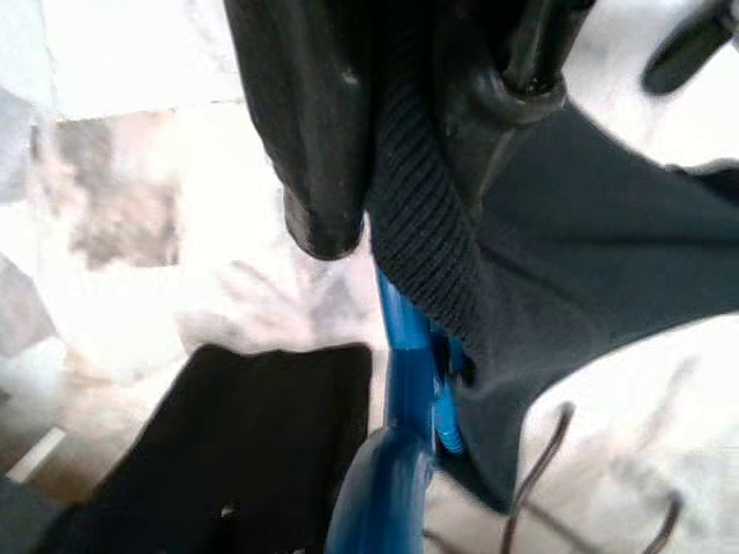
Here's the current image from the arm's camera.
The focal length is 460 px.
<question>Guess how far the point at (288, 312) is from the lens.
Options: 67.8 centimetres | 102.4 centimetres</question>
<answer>102.4 centimetres</answer>
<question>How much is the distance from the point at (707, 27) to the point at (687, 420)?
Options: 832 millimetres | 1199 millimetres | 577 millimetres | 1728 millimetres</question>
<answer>832 millimetres</answer>
